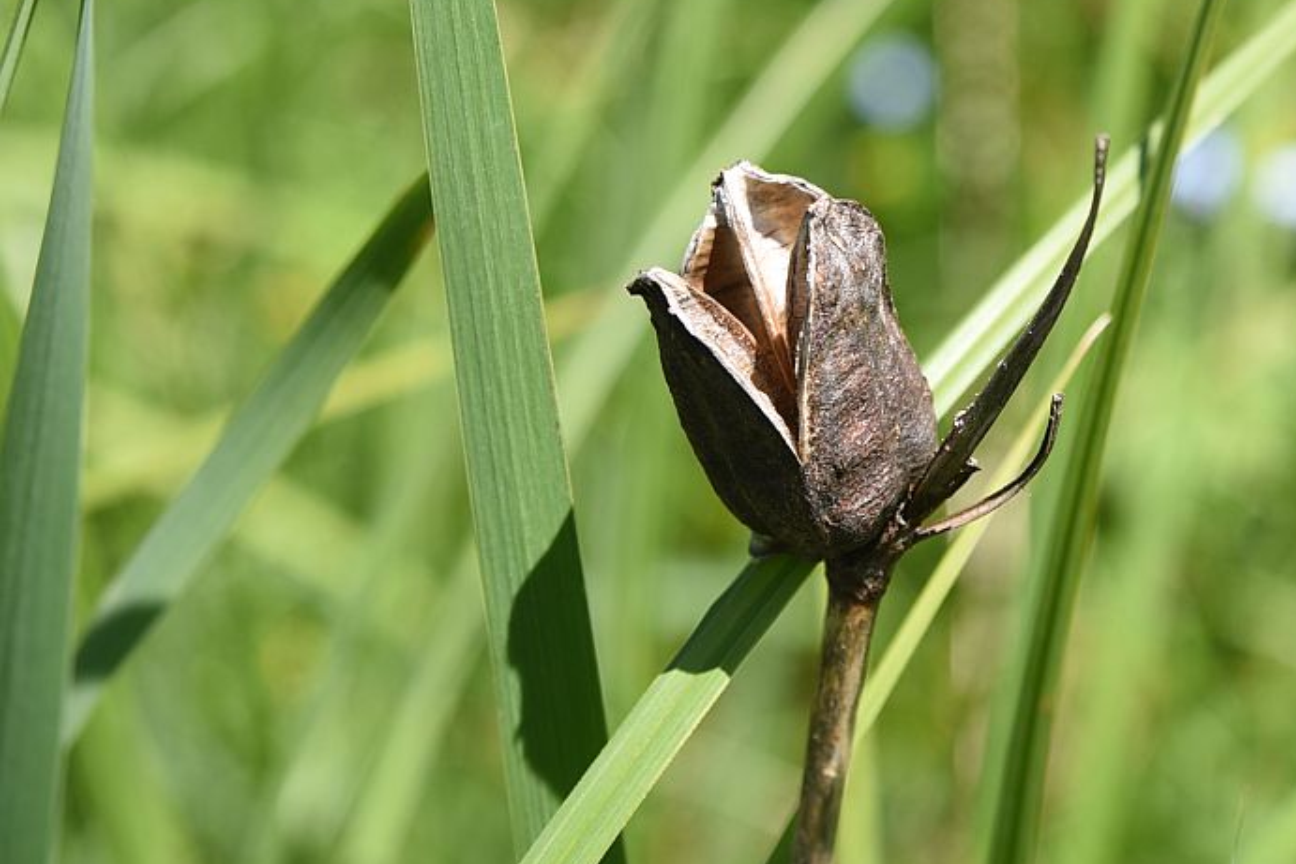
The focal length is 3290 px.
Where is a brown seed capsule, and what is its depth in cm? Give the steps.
Location: (820, 372)
Opposite edges: (708, 216), (933, 533)
Span in the image = √((933 − 708)² + (533 − 216)²) = 389 px
Real span ≈ 3.0 cm
Distance = focal length × real span ÷ span in the image = 3290 × 3.0 ÷ 389 = 25.4 cm
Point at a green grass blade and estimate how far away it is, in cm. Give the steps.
Location: (244, 452)
Opposite edges: (64, 733), (424, 178)
Span in the image = √((424 − 64)² + (733 − 178)²) = 662 px
Real span ≈ 6.3 cm
Distance = focal length × real span ÷ span in the image = 3290 × 6.3 ÷ 662 = 31.3 cm
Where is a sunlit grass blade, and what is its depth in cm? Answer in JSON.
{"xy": [552, 763], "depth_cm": 27.4}
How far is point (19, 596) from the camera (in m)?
0.291
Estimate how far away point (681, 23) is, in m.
0.416
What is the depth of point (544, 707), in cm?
27.3
